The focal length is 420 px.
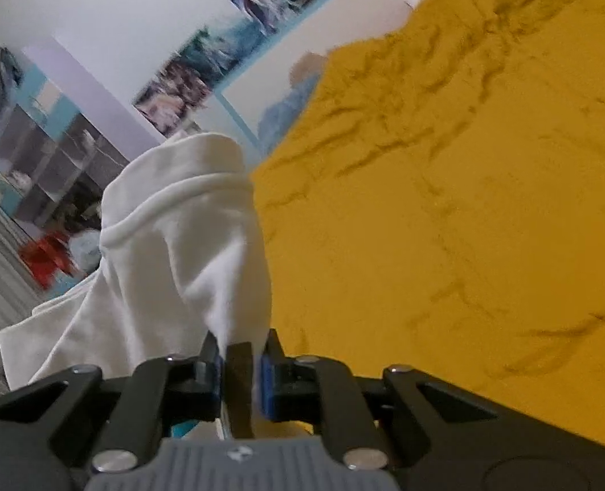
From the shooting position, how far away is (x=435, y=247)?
62.0 cm

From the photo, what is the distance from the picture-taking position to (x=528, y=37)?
924 millimetres

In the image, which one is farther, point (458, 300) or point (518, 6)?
point (518, 6)

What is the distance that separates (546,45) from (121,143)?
2.09 metres

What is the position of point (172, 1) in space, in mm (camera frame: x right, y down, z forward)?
(-634, -1266, 1858)

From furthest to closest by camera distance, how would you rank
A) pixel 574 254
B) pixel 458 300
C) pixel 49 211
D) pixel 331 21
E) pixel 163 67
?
pixel 49 211 → pixel 163 67 → pixel 331 21 → pixel 458 300 → pixel 574 254

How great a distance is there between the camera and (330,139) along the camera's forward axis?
139.3 cm

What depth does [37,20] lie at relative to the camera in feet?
6.41

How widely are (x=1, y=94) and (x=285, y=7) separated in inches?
76.74

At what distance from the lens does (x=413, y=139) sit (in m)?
1.01

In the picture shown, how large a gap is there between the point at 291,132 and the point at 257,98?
0.65m

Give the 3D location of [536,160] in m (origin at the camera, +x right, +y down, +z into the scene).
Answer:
(0.359, -0.124, 0.564)

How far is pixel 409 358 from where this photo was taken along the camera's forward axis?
482 millimetres

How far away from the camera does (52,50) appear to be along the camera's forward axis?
6.491 feet

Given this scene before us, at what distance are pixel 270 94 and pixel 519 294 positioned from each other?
1.84 m

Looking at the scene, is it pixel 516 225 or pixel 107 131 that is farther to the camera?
pixel 107 131

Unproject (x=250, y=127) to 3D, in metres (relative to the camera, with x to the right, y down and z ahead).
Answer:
(-0.264, -0.618, 2.149)

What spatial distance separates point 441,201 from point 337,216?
1.042ft

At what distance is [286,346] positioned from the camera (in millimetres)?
685

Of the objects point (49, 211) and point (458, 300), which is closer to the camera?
point (458, 300)

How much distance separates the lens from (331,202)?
106.7 cm

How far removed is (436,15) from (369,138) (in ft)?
1.87

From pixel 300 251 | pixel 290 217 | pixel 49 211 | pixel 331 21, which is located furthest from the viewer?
pixel 49 211
